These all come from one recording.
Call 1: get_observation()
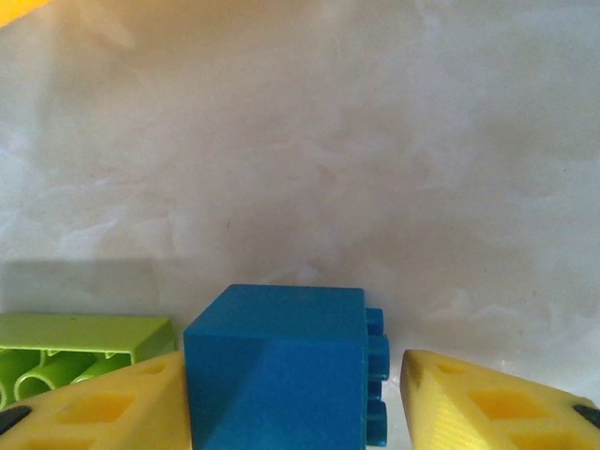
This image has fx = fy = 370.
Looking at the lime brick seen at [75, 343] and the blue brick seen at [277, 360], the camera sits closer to the blue brick.
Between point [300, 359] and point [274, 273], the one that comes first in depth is point [300, 359].
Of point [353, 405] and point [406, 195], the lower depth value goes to point [353, 405].
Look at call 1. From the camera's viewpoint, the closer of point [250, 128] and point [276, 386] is point [276, 386].
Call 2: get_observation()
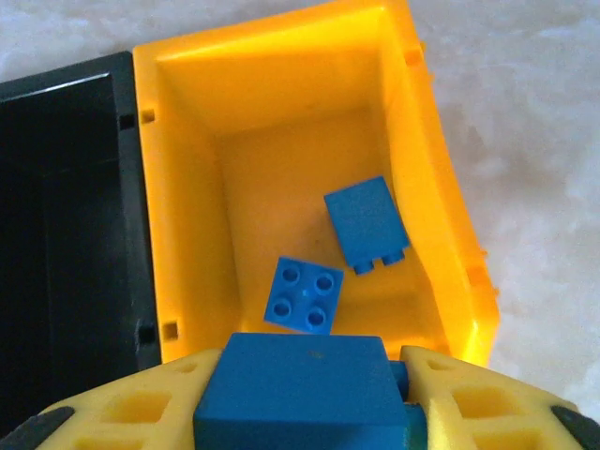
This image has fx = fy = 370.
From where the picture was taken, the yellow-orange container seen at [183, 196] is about 16.2 centimetres away.
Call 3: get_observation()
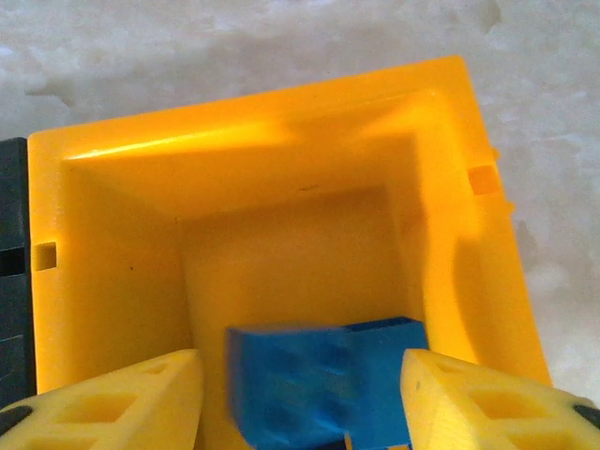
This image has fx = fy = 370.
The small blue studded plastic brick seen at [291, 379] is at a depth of 11.7 centimetres.
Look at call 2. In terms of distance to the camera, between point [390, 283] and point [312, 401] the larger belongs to point [390, 283].
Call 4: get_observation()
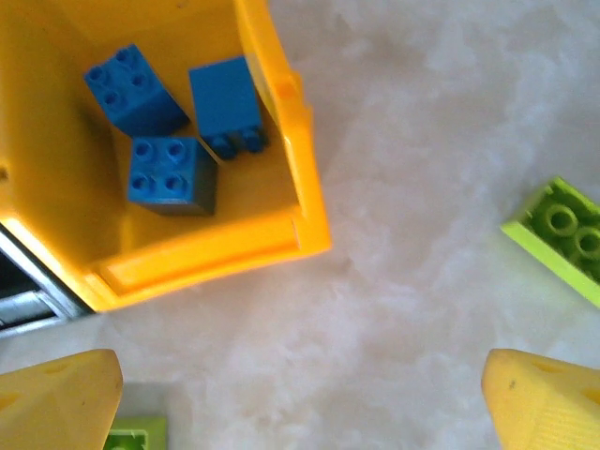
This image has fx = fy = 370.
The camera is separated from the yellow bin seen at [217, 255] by 17.0 centimetres.
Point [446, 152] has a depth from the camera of 20.6 centimetres.
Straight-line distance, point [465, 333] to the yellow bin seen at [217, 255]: 13.3 centimetres.
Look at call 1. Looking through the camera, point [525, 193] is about 9.2 centimetres away.
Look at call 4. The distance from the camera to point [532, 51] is 21.1 centimetres.
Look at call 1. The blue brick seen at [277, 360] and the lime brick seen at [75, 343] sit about 5.8 centimetres from each other.
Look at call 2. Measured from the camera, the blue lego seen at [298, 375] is 7.1 centimetres away.
